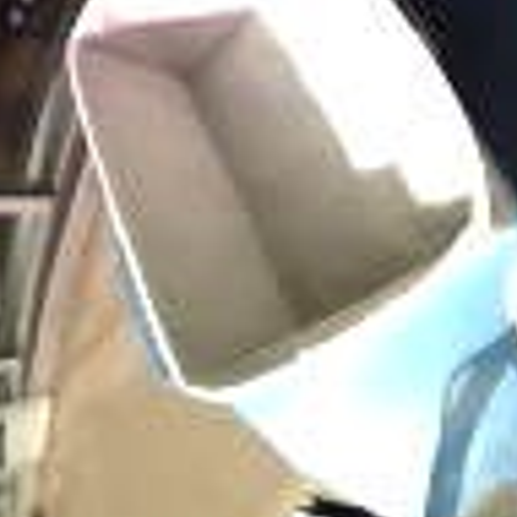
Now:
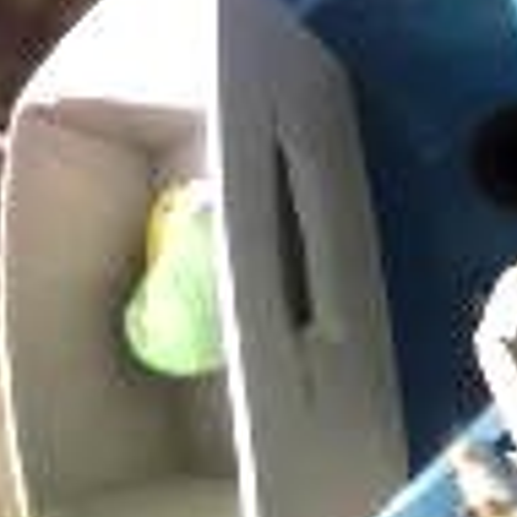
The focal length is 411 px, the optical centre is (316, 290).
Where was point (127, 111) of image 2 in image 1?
[169, 30]
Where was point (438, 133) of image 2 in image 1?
out of view
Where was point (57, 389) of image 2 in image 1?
[180, 258]
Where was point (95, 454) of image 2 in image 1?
[231, 317]
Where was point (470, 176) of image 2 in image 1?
out of view
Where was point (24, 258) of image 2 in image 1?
[118, 152]
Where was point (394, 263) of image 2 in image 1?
[441, 53]
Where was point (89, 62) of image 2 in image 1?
out of view
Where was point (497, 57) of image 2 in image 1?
out of view
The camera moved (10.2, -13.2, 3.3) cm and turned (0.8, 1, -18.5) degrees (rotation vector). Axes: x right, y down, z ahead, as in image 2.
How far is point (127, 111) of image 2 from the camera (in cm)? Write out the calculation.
Same point in image 1: (169, 30)
Lens distortion: too large to triangulate
Estimated depth: about 32.4 cm
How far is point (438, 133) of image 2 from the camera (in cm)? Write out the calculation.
Same point in image 1: out of view, so can't triangulate
Estimated depth: about 26.3 cm
